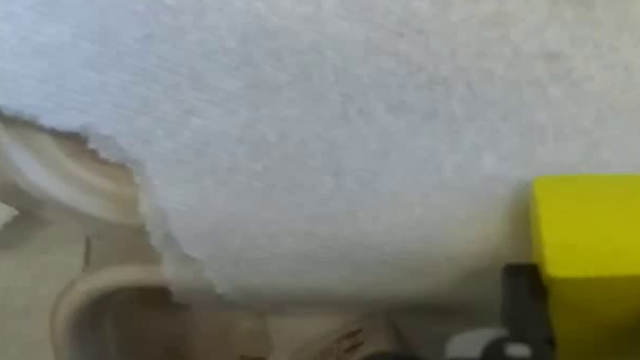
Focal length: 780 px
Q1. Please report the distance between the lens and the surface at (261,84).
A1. roughly 17.0 cm

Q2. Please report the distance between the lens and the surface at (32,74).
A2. roughly 16.2 cm

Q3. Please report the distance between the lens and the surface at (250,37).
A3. roughly 16.9 cm

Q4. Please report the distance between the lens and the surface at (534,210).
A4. roughly 16.2 cm

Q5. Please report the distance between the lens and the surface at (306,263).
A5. roughly 17.7 cm

